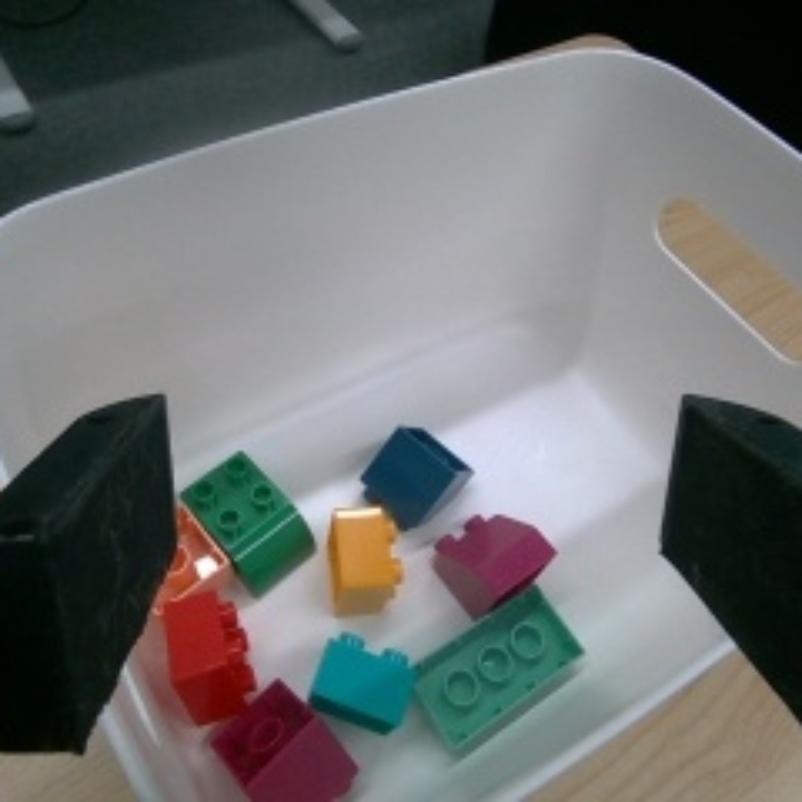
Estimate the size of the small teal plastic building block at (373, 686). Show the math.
Actual span ≈ 3.2 cm
Edges: (318, 666), (409, 700)
Span in the image = sqrt((409 - 318)^2 + (700 - 666)^2) = 97 px
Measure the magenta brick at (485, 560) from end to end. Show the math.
Actual span ≈ 3.9 cm
Edges: (450, 585), (533, 529)
Span in the image = sqrt((533 - 450)^2 + (585 - 529)^2) = 100 px
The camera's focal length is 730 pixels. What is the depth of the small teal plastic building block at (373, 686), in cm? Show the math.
Depth = focal length * actual span / span in the image = 730 * 3.2 / 97 = 24.1 cm
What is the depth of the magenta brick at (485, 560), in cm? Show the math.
Depth = focal length * actual span / span in the image = 730 * 3.9 / 100 = 28.5 cm
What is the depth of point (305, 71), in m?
1.59
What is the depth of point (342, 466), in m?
0.32
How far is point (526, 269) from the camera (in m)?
0.34
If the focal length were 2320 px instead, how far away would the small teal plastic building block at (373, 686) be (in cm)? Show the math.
Depth = focal length * actual span / span in the image = 2320 * 3.2 / 97 = 76.5 cm
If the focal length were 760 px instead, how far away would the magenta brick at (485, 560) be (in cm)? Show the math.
Depth = focal length * actual span / span in the image = 760 * 3.9 / 100 = 29.6 cm
